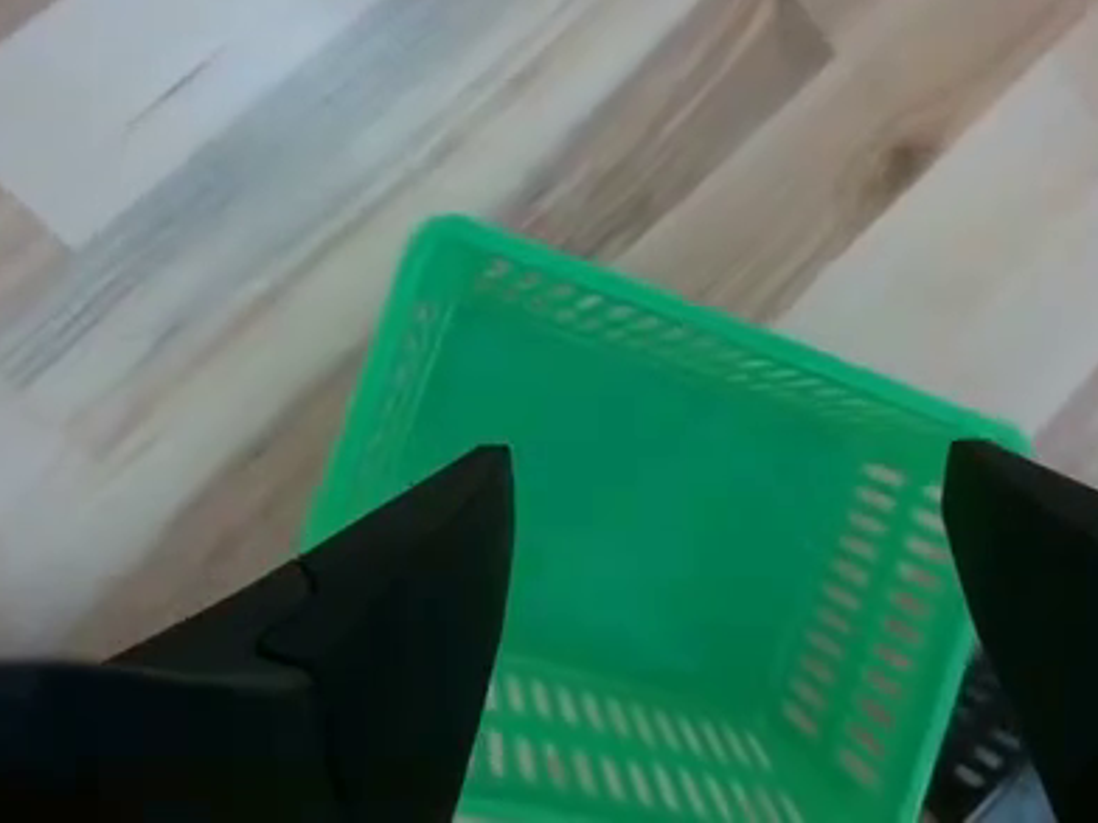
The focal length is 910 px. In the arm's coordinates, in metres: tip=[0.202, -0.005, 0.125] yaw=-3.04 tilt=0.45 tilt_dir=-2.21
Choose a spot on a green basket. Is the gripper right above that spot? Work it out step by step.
Green basket: pixel (734, 644)
Spot straight below the gripper: (525, 389)
Gap right in the image ≈ 0.060 m
Gap up in the image ≈ -0.075 m
Image right, in the arm's axes = (cos(yaw), sin(yaw)) = (cos(-3.04), sin(-3.04)) = (-0.995, -0.101)
Image up, in the arm's axes = (-sin(yaw), cos(yaw)) = (0.101, -0.995)
Move = gap right × image right + gap up × image up = 0.060 × (-0.995, -0.101) + (-0.075) × (0.101, -0.995) = (-0.067, 0.069) m
Goal = tip + move = (0.202, -0.005) + (-0.067, 0.069) = (0.135, 0.064) m
Distance to move = √((-0.067)² + 0.069²) = 0.096 m
Lined up (within 0.02 m)? 0.096 ≥ 0.02, so no
